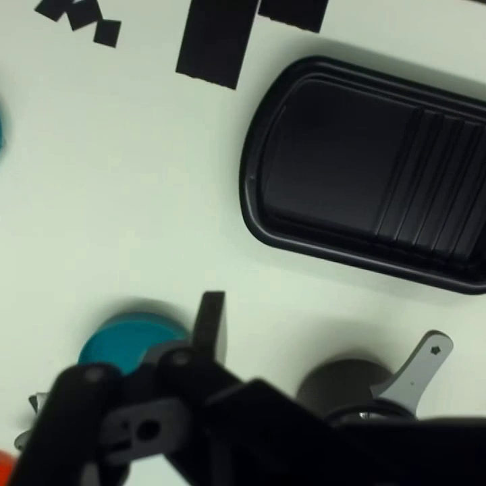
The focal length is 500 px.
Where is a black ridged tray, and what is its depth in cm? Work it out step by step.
Location: (401, 176)
Edges: (374, 271), (426, 85)
Apparent span = √((426 − 374)² + (271 − 85)²) = 193 px
Actual span ≈ 15.3 cm
Distance = focal length × actual span ÷ apparent span = 500 × 15.3 ÷ 193 = 39.6 cm
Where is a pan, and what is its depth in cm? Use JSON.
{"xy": [131, 341], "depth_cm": 46.6}
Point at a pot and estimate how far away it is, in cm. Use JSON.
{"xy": [343, 381], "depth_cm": 43.7}
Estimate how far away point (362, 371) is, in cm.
44.9
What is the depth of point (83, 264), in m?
0.449
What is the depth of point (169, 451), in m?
0.117
